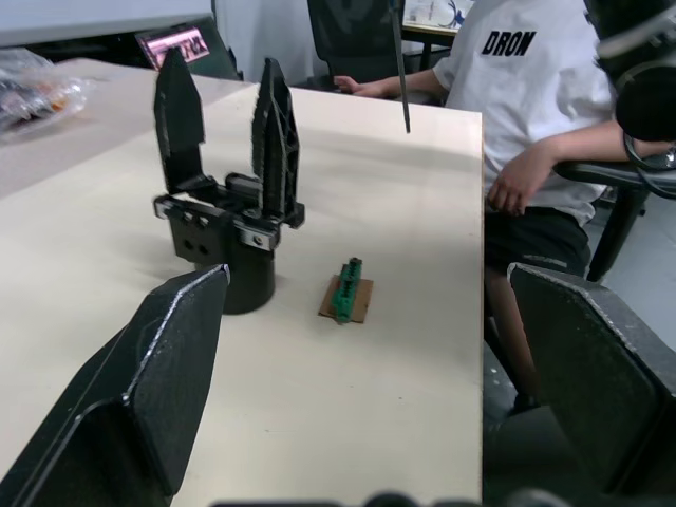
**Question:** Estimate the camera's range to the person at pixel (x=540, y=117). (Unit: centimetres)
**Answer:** 82.1 centimetres

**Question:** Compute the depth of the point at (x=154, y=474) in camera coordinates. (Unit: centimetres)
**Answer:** 6.5 centimetres

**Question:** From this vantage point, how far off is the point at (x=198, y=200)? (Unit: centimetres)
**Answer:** 23.2 centimetres

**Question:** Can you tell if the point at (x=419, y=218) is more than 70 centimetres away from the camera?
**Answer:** no

